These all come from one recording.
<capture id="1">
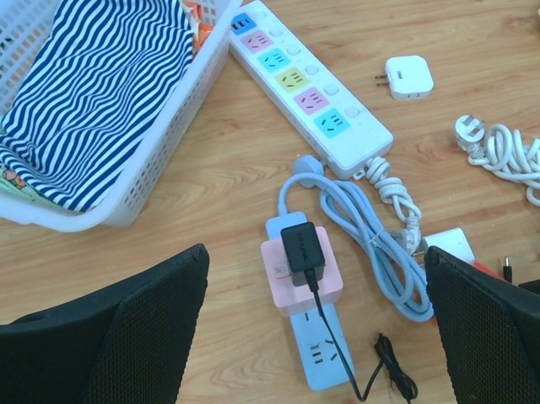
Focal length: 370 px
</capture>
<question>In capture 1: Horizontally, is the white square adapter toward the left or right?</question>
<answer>right</answer>
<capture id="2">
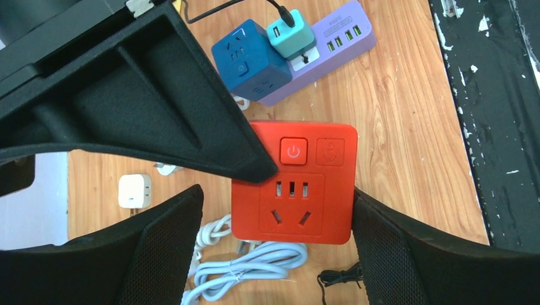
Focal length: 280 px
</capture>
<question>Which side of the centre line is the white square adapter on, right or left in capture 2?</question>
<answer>left</answer>
